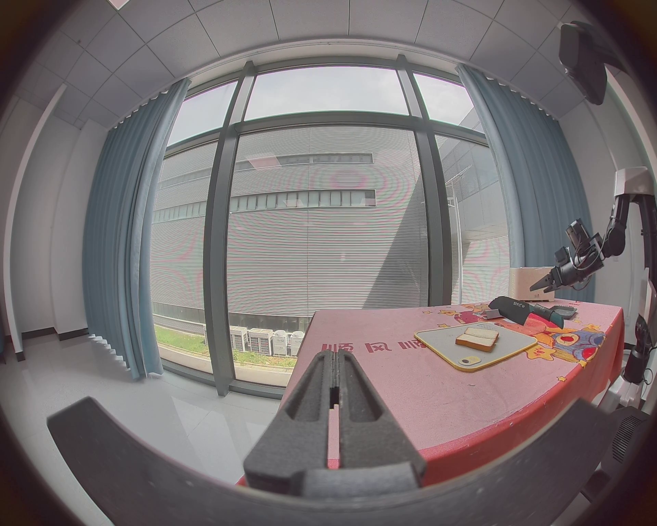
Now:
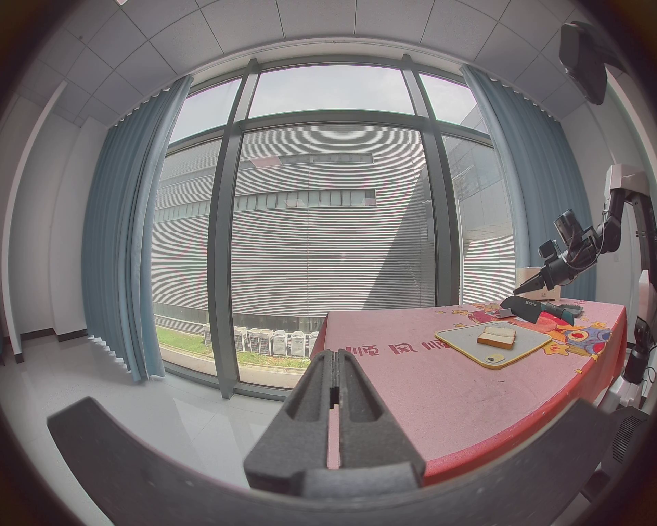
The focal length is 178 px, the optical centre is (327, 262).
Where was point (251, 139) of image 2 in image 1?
[250, 141]
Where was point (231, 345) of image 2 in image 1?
[227, 343]
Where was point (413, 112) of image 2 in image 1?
[407, 112]
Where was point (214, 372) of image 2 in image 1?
[210, 370]
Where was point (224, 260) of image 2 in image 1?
[221, 260]
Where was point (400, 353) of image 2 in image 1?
[374, 351]
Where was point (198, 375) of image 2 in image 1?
[195, 373]
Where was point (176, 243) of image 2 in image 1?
[174, 244]
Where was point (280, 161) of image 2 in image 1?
[278, 161]
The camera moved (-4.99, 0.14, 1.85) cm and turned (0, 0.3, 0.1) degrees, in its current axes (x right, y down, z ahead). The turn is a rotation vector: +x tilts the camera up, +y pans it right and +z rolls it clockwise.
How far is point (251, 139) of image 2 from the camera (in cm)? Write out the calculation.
Match in image 1: (250, 141)
Lens distortion: too large to triangulate
Depth by eye: about 114.4 cm
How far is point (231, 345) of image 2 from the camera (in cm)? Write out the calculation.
Match in image 1: (227, 343)
Lens distortion: too large to triangulate
Depth by eye: about 106.8 cm
